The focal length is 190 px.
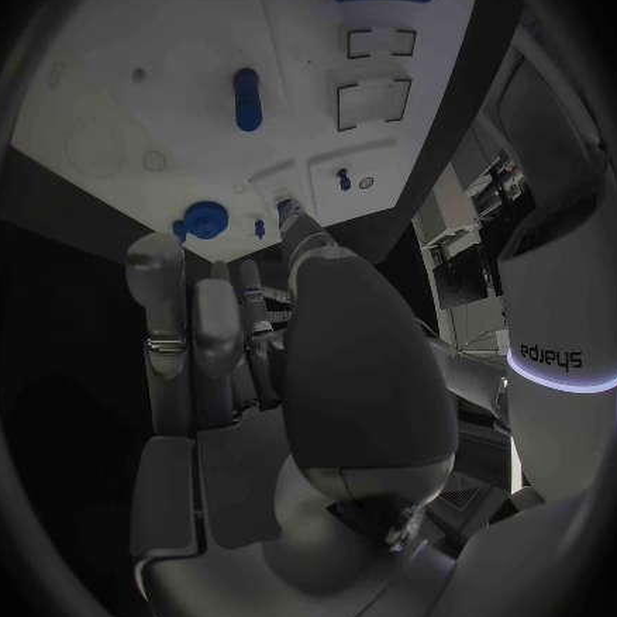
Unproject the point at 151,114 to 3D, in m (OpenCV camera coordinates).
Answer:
(-0.111, -0.111, 0.077)

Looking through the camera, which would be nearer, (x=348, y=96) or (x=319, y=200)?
(x=348, y=96)

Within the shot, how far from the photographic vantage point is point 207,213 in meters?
0.200

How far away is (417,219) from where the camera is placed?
1.393 m

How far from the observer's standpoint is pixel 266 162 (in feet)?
0.577

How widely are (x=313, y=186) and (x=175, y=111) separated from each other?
0.175m

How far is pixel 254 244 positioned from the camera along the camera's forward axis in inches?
13.13

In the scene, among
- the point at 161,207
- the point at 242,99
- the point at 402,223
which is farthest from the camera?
the point at 402,223

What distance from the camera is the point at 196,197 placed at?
0.604 ft

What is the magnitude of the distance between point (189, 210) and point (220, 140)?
0.100m

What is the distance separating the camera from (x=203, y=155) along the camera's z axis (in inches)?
5.30

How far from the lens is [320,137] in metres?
0.164

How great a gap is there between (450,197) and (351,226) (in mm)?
1457

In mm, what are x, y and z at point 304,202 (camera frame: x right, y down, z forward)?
(-4, -121, 252)

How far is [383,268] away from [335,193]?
47.29 inches

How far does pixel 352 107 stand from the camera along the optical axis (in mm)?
121

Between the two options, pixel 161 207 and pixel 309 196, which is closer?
pixel 161 207

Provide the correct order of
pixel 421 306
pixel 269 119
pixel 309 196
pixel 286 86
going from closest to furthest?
pixel 286 86 < pixel 269 119 < pixel 309 196 < pixel 421 306

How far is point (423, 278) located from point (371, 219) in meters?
1.307

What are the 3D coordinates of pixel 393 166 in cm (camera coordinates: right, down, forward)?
(12.5, -16.0, 22.7)

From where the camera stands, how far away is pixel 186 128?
10.2 centimetres

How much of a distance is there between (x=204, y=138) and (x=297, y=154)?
98mm

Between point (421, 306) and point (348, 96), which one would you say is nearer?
point (348, 96)
